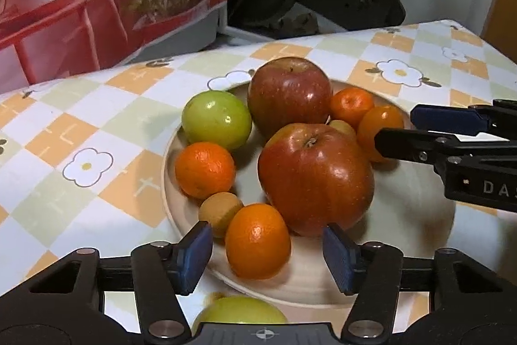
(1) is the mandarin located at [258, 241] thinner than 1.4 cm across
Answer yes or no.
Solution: No
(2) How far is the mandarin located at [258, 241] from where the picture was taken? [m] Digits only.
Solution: 0.168
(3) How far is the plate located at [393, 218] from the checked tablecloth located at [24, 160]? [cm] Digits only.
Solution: 29.9
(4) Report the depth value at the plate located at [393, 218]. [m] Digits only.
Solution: 0.212
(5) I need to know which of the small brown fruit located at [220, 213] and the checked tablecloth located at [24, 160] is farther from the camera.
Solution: checked tablecloth
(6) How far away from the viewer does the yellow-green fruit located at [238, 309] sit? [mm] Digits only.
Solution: 132
